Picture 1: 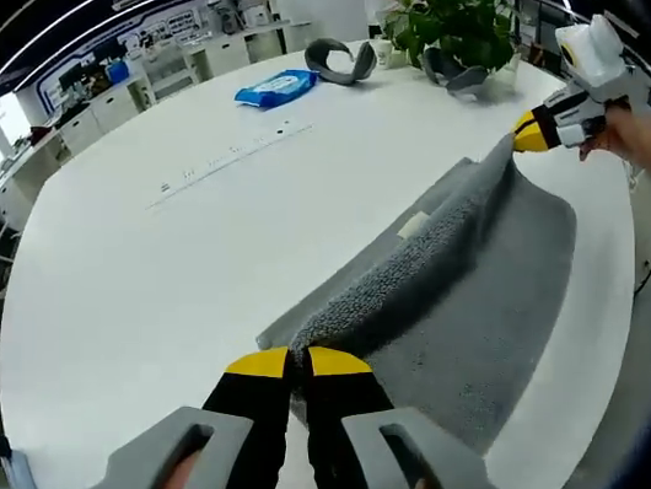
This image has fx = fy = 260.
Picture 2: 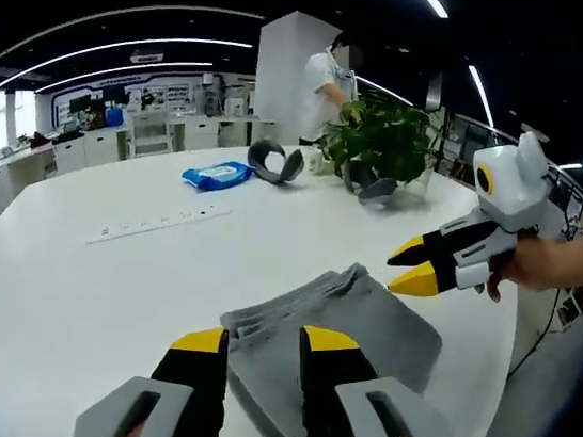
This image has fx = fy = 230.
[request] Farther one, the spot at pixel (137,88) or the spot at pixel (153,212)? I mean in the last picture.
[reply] The spot at pixel (137,88), I'd say.
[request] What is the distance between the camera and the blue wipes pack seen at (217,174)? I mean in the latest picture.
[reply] 560 mm from the camera.
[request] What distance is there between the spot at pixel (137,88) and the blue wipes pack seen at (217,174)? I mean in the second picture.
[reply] The distance is about 5870 mm.
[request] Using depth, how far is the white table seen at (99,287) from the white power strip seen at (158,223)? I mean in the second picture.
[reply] Approximately 177 mm.
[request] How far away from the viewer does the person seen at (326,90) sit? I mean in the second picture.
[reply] The depth is 1266 mm.
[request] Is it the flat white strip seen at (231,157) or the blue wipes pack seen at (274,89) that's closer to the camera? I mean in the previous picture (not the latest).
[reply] That's the flat white strip.
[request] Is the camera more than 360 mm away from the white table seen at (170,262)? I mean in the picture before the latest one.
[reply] no
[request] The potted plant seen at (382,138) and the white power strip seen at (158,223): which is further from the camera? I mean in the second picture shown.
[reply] I think the potted plant.
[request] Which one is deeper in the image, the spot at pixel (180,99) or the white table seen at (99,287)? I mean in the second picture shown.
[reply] The spot at pixel (180,99) is more distant.
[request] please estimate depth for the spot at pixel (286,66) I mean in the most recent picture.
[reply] About 2753 mm from the camera.
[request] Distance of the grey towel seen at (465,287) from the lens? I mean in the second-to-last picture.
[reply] Maybe 192 mm.
